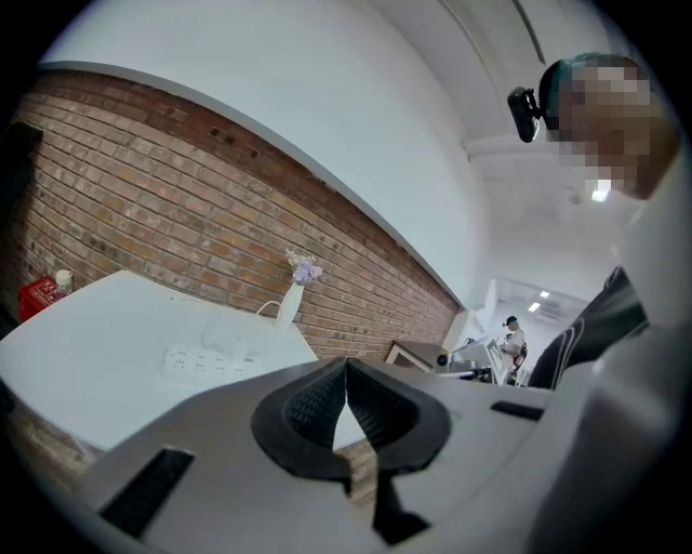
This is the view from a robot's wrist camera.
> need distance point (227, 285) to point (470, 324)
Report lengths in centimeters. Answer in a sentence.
The distance is about 334.6 centimeters.
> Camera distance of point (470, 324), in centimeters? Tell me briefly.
Around 240.8 centimeters.
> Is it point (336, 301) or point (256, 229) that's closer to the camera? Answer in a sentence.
Point (256, 229) is closer.
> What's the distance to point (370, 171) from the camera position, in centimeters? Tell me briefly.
68.7 centimeters or so.
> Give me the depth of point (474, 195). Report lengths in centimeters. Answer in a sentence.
The depth is 151.7 centimeters.
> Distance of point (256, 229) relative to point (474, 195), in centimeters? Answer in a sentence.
I get 223.0 centimeters.
